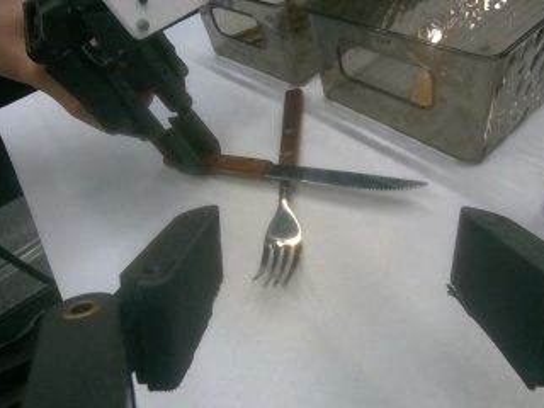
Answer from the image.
Prompt: At what distance from the camera does the spot at pixel (286,67) appear?
(A) 33.7 centimeters
(B) 58.6 centimeters
Response: A

Prompt: How far away does the spot at pixel (385,352) sit from the point where this was shot?
(A) 9.5 centimeters
(B) 17.3 centimeters
Response: B

Prompt: How far off is the spot at pixel (366,63) from whoever took this picture?
(A) 27.3 centimeters
(B) 14.6 centimeters
Response: A

Prompt: distance camera the spot at pixel (118,272)
(A) 25.3 centimeters
(B) 13.9 centimeters
Response: A

Prompt: Which lies at the greater depth: the spot at pixel (434,323) or the spot at pixel (4,191)?
(A) the spot at pixel (434,323)
(B) the spot at pixel (4,191)
Response: B

Prompt: The spot at pixel (441,264) — depth?
(A) 19.4 centimeters
(B) 35.8 centimeters
(C) 121.6 centimeters
(D) 65.9 centimeters
Response: A

Prompt: What is the direct line distance between the spot at pixel (118,272) and the spot at pixel (385,352)?
(A) 8.1 centimeters
(B) 17.6 centimeters
(C) 1.7 centimeters
(D) 3.7 centimeters
Response: B

